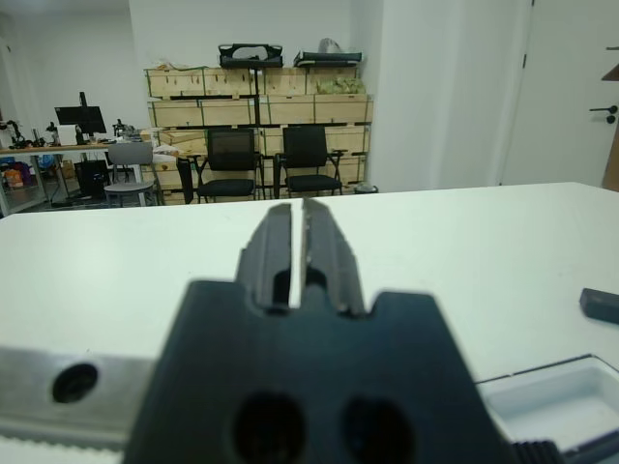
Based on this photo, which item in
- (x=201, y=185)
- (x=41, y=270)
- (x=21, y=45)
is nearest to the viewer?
(x=41, y=270)

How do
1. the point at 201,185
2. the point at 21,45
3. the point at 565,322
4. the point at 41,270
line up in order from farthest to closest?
the point at 21,45 > the point at 201,185 > the point at 41,270 > the point at 565,322

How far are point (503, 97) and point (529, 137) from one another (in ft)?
1.322

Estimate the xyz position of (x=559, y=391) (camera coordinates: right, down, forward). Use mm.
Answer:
(160, 95, 166)

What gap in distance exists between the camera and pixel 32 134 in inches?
136.12

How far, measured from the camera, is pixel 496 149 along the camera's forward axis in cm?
242.9

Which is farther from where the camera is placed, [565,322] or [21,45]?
[21,45]

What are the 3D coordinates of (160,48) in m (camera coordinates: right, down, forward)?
(-1.161, -1.622, 2.490)

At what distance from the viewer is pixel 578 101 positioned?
1772 mm

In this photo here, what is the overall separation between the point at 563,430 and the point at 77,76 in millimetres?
4676

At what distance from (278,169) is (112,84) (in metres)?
2.638

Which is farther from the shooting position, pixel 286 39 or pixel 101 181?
pixel 101 181

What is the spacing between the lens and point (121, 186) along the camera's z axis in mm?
2360

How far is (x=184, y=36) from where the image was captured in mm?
2476

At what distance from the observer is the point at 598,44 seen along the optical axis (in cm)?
159.7

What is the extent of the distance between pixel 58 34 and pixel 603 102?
16.668ft

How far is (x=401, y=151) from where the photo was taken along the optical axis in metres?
2.428

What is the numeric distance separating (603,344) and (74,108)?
13.964 feet

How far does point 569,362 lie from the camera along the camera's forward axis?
173 mm

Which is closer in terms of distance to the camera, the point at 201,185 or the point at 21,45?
the point at 201,185

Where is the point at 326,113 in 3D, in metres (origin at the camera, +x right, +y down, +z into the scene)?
(0.297, -1.053, 2.501)

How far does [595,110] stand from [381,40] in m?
1.455

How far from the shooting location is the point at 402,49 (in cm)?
214.7
